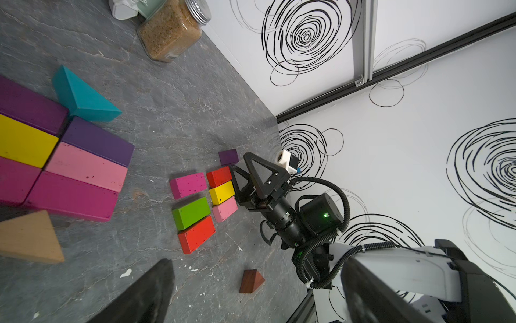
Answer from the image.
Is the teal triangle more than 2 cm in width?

yes

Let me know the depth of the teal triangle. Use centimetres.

About 17.7 cm.

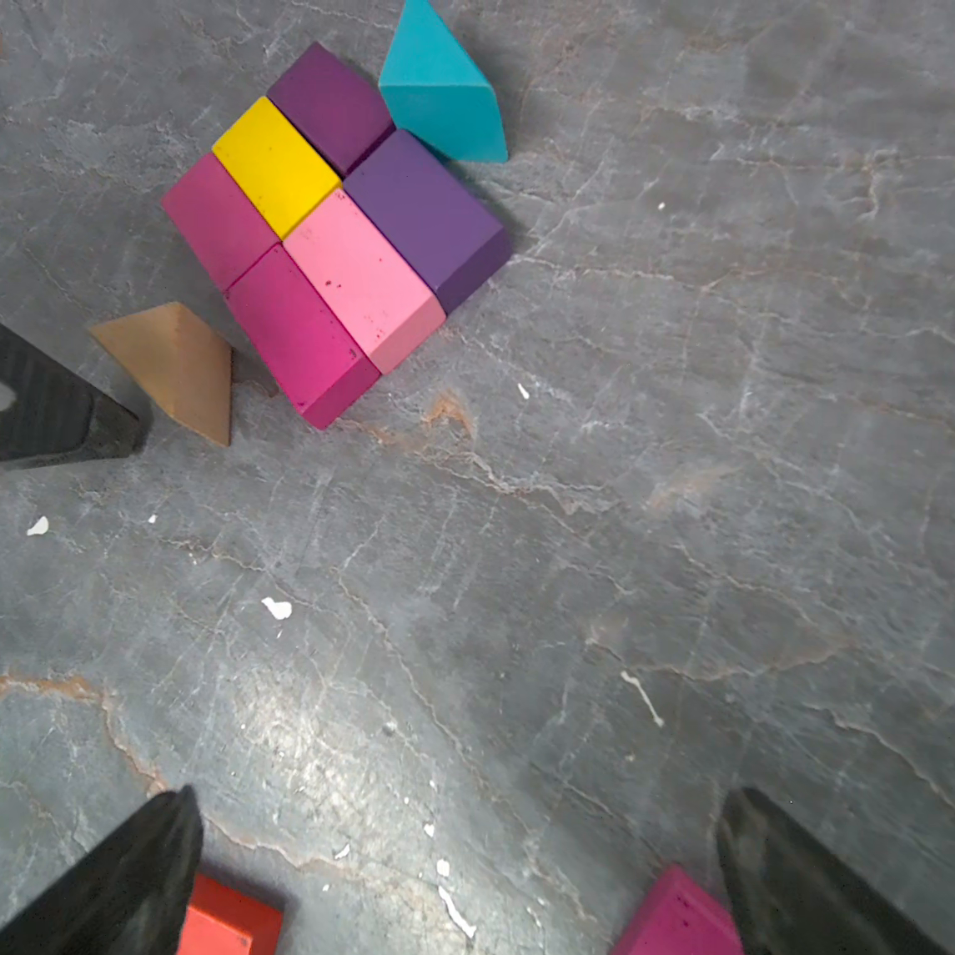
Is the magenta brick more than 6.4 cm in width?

no

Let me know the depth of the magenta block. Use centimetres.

About 12.3 cm.

